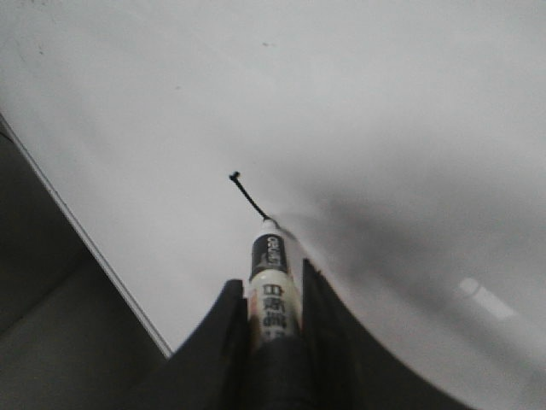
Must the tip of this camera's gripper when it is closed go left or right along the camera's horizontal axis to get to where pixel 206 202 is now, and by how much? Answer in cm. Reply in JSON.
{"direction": "left", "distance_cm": 3.9}

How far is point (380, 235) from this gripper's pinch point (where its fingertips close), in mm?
57

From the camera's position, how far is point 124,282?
0.392 meters

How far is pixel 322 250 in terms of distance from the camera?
0.181m

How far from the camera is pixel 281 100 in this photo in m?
0.167

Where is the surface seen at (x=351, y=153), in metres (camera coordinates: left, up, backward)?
(-0.029, 0.015, -0.152)

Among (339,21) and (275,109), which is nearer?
(339,21)

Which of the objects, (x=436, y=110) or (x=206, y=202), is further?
(x=206, y=202)

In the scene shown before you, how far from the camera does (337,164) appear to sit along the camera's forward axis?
158 millimetres

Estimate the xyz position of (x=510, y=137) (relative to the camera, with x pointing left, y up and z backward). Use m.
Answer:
(-0.064, 0.015, -0.113)

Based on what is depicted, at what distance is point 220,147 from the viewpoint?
20.8 centimetres

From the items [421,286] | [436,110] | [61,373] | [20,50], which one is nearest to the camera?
[436,110]

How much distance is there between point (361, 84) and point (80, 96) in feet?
0.800

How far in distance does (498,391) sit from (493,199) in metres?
0.070

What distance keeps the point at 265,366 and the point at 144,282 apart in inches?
11.74

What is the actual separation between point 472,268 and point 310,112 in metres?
0.077

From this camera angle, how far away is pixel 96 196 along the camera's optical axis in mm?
364

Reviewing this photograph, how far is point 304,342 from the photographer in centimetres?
8.3

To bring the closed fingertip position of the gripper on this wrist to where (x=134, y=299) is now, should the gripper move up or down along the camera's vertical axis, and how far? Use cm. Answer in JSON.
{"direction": "down", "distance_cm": 6.4}

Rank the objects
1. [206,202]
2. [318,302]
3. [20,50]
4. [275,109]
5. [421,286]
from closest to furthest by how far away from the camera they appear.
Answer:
1. [318,302]
2. [421,286]
3. [275,109]
4. [206,202]
5. [20,50]

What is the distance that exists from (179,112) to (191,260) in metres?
0.100

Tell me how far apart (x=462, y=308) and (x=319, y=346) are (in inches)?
3.31

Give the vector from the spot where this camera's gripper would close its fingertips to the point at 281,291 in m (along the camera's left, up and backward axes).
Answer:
(0.000, 0.008, 0.014)

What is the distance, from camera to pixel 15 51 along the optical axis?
37.6 cm

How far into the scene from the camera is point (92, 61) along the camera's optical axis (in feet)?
0.902

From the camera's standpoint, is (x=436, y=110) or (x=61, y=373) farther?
(x=61, y=373)

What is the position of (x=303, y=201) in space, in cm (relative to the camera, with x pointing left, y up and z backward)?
(-1.4, -0.3, -17.9)
